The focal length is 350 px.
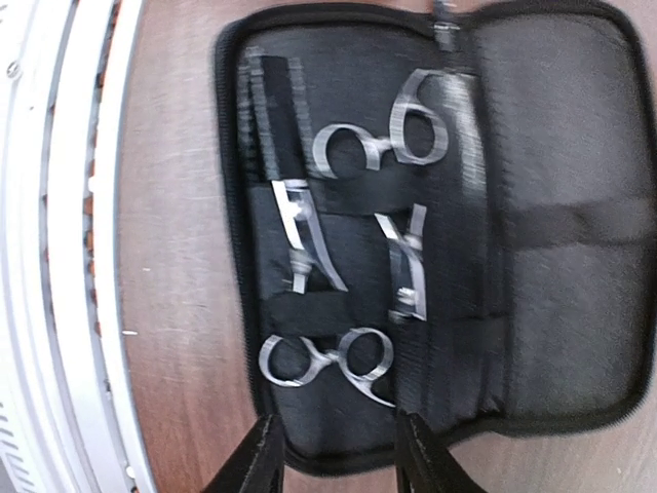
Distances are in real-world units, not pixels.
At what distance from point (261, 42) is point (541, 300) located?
17.3cm

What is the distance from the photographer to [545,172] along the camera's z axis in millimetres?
135

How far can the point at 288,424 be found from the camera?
14.7 centimetres

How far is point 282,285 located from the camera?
0.142 metres

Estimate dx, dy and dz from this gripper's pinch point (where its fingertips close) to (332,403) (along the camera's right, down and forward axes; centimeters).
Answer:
(-0.2, 1.8, 5.7)

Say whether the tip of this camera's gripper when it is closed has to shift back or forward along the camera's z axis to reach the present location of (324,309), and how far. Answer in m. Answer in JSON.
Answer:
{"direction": "forward", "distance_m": 0.051}

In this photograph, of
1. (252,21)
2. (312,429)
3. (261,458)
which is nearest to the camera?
(261,458)

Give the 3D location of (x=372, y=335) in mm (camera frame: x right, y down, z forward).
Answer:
(17, 39, 147)

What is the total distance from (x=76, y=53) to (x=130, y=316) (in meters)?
0.137

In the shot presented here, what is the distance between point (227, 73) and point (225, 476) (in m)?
0.141

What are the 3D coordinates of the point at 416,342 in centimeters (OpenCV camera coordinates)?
(3.6, 4.3, 14.5)

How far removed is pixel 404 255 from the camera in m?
0.142

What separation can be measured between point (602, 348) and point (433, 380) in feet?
0.297

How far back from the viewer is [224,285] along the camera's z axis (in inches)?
5.75

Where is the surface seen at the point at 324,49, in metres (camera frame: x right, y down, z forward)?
(-0.004, -0.084, 0.134)

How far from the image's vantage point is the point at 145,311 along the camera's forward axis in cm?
14.3

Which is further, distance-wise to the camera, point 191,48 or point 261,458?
point 191,48

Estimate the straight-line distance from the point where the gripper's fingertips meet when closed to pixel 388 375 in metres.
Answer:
0.062

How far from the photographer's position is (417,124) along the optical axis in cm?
14.1

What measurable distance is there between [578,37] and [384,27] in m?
0.094

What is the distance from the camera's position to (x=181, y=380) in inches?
5.81

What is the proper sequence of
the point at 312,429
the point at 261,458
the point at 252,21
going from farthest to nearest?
1. the point at 312,429
2. the point at 252,21
3. the point at 261,458

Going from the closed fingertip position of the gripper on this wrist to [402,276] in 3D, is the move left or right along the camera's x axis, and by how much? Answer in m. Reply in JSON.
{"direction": "right", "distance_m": 0.027}

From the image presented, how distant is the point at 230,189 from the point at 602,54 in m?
0.180

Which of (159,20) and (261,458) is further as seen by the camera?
(159,20)

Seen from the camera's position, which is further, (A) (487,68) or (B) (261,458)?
(A) (487,68)

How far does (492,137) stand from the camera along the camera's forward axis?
14.2cm
